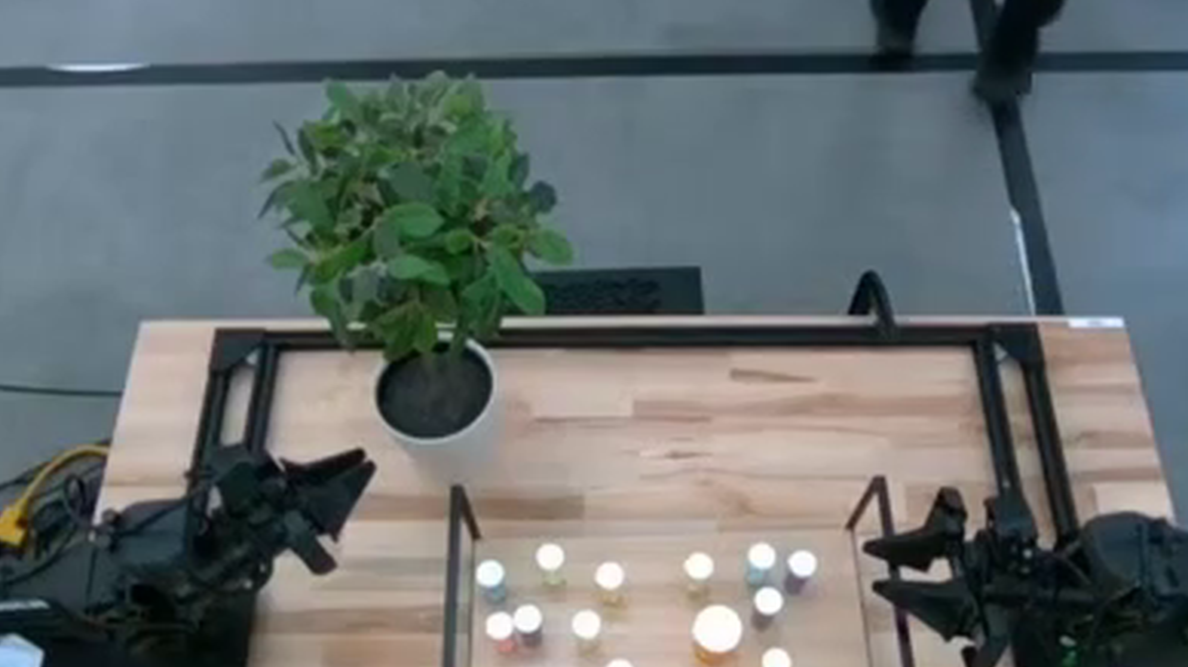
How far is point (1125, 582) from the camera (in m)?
0.777
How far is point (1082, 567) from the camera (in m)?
0.799
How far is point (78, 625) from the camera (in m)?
0.920
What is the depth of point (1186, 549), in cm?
85.7
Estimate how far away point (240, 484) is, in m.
0.842
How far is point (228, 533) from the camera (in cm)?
85.3
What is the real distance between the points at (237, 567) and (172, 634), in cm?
11.0
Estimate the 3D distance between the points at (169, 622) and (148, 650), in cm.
5.9
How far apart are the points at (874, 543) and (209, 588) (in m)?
0.591
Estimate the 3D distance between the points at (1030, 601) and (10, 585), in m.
0.886
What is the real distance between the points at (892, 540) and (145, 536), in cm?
63.2
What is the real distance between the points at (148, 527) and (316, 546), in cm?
13.1
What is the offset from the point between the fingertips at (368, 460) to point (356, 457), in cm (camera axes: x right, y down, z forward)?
-1.4, -0.3, 0.9
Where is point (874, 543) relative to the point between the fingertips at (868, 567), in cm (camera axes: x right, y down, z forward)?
0.9, -2.0, 1.6
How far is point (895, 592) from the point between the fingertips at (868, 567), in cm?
3.7
